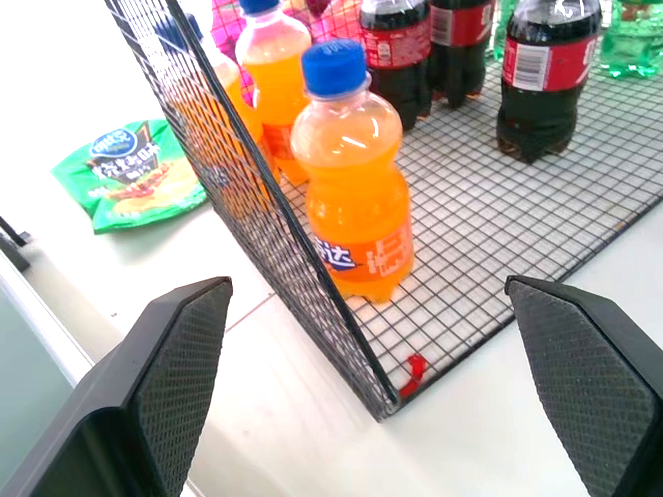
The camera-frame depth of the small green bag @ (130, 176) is 42.1 cm.
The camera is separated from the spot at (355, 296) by 28.7 cm.
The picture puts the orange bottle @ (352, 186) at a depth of 21.4 cm.
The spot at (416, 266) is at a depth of 29.3 cm.
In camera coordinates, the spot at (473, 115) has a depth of 40.6 cm.
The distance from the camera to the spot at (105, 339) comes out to 30.5 cm.
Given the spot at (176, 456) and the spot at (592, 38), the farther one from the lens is the spot at (592, 38).
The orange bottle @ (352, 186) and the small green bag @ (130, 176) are 30.5 cm apart.
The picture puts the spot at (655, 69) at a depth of 38.4 cm.
